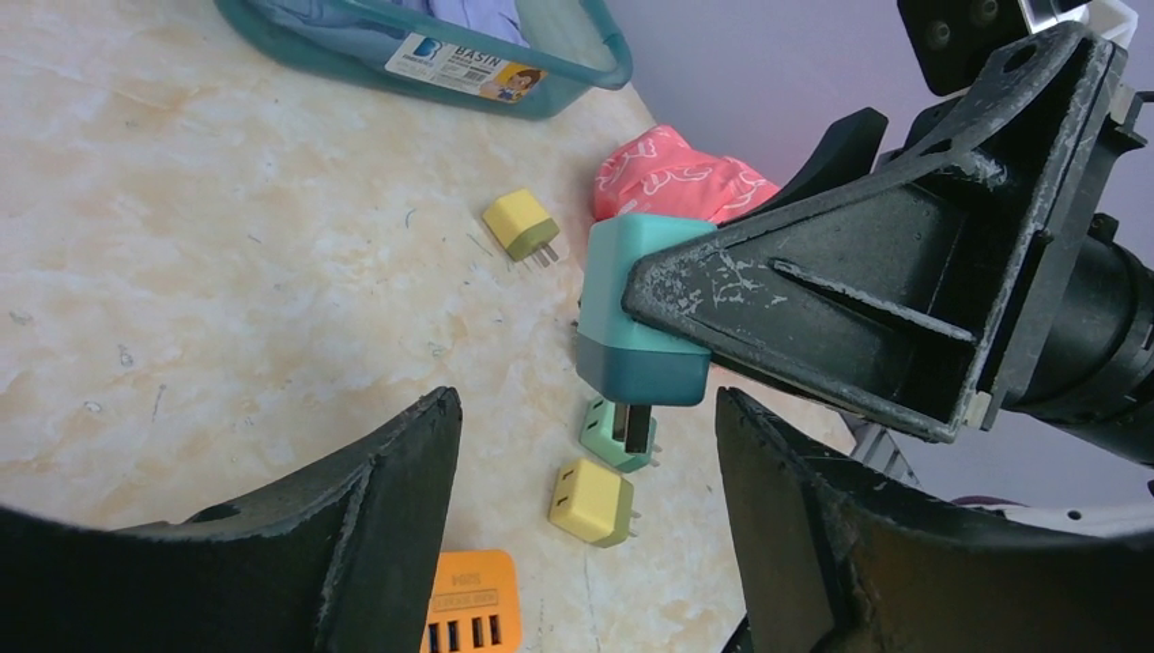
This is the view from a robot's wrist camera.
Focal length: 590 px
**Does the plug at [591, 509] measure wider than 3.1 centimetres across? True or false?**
True

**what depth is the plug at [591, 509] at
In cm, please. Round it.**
35 centimetres

